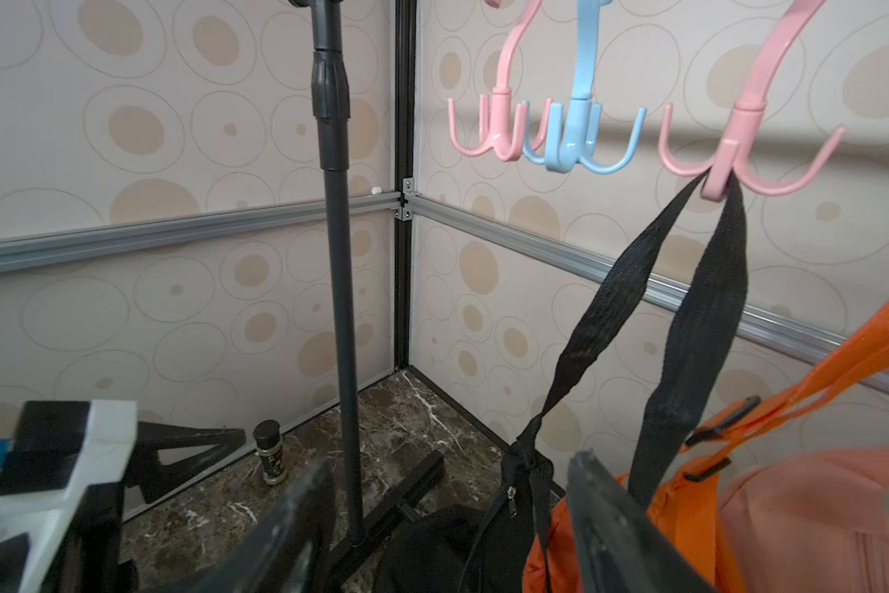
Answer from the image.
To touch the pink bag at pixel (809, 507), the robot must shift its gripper 26.2 centimetres right, 17.7 centimetres down and 10.4 centimetres forward.
